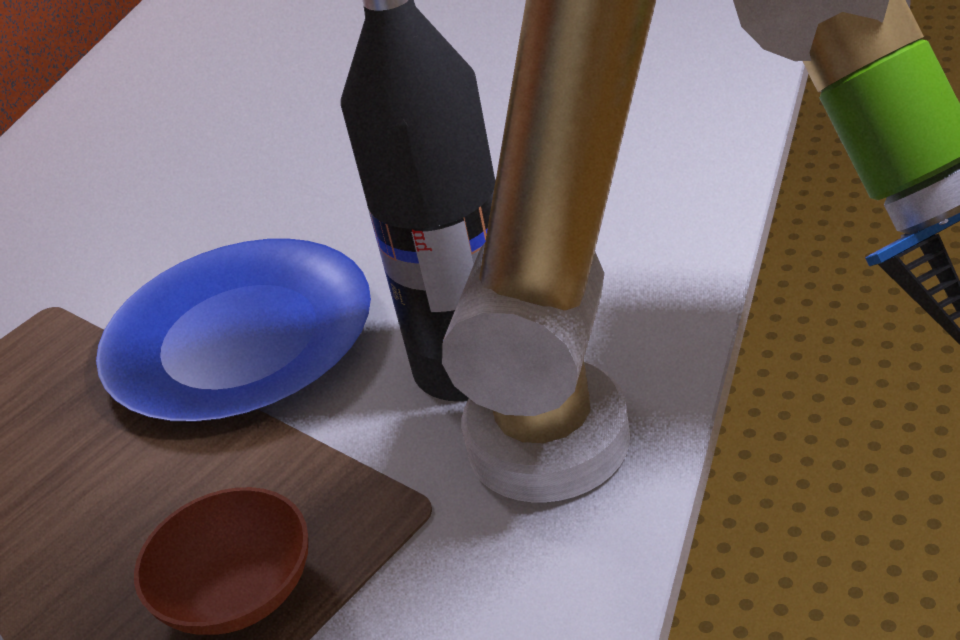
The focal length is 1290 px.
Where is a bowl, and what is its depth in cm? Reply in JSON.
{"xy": [222, 561], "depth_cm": 84.5}
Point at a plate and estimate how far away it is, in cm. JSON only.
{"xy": [233, 329], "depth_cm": 103.5}
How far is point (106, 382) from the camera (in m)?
0.989
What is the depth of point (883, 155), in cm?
71.9
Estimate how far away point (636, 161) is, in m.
1.137
